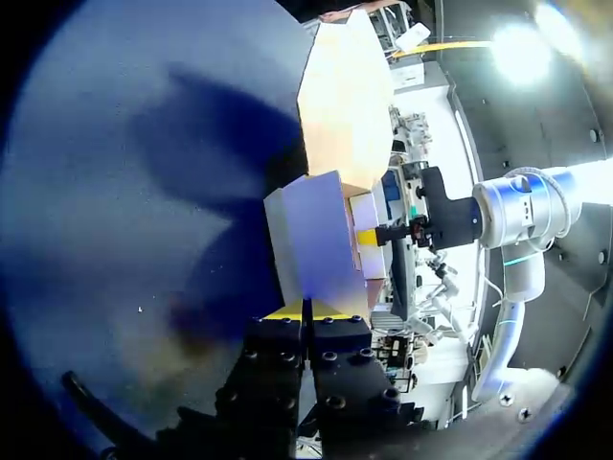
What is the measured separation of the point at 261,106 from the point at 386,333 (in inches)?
85.10

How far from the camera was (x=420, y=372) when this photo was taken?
4123 millimetres

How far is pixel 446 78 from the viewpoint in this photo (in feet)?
9.686

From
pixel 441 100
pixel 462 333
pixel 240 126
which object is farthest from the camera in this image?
pixel 441 100

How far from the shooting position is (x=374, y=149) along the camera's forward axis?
0.224 metres

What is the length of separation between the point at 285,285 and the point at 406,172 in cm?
449.6

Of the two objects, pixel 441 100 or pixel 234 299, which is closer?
pixel 234 299

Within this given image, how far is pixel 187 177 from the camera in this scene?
3.78 inches

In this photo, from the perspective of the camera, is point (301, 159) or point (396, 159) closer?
point (301, 159)

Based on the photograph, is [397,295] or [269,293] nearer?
[269,293]

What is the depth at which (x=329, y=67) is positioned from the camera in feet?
0.320

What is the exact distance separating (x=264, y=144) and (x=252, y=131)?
1.6 cm

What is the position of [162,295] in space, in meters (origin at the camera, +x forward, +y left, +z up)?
(0.074, 0.070, -0.034)

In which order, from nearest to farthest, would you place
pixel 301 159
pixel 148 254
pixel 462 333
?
pixel 148 254, pixel 301 159, pixel 462 333

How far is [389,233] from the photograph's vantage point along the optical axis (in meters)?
0.268

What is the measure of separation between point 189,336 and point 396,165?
463.0 centimetres

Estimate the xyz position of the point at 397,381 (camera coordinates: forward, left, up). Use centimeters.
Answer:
(423.5, -264.6, -468.4)

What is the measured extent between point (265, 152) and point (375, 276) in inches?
9.20

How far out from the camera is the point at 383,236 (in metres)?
0.274

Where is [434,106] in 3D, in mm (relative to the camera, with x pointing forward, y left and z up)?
(3701, -3157, 2952)

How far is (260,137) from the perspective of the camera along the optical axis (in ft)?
0.508

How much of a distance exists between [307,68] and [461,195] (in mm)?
5199

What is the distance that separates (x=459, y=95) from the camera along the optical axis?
3.025m
